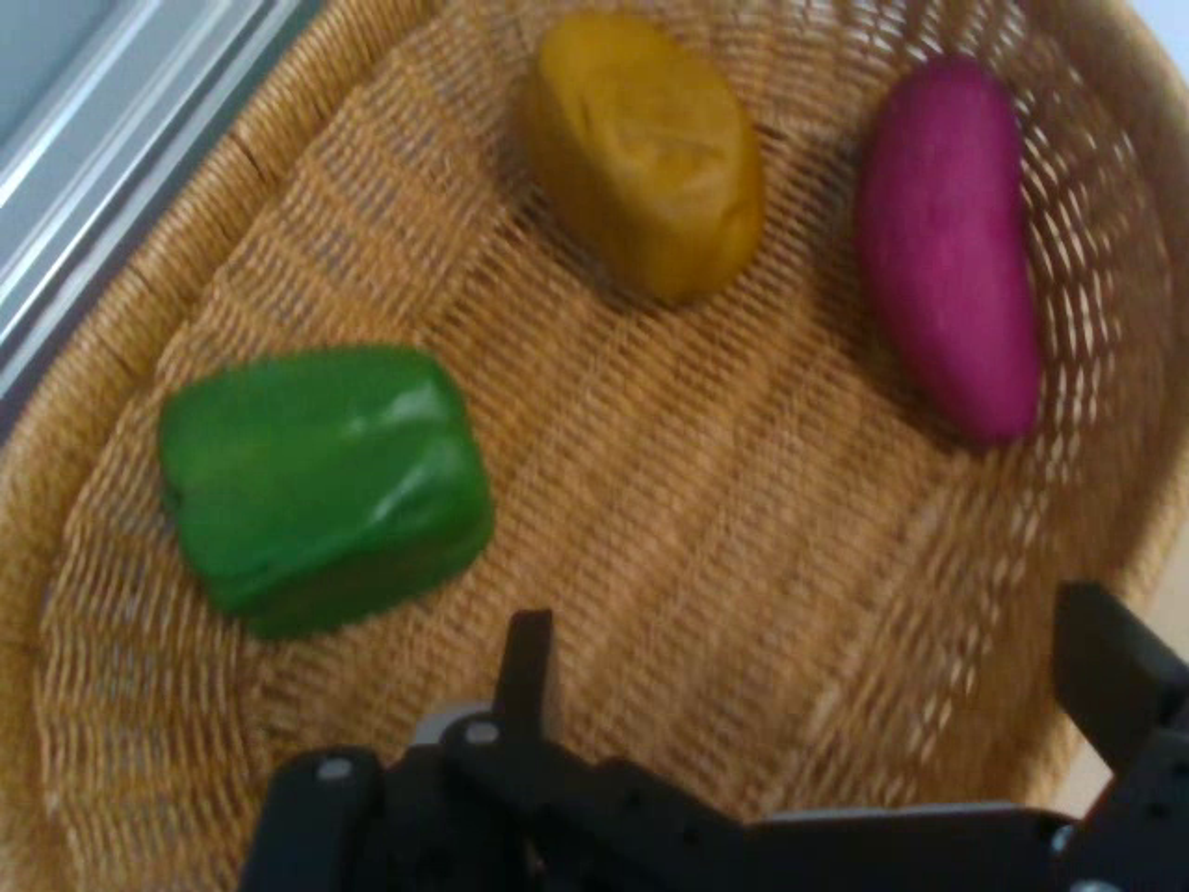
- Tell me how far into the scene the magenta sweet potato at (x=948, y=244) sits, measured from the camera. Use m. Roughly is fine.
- 0.31 m.
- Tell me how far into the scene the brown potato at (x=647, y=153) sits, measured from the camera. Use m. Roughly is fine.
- 0.31 m.
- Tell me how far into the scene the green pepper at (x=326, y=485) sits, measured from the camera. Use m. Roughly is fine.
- 0.28 m.
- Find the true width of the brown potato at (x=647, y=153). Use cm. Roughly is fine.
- 9 cm.
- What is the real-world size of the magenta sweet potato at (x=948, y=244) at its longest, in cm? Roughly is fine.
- 11 cm.
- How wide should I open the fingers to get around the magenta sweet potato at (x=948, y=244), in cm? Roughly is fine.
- 5 cm.
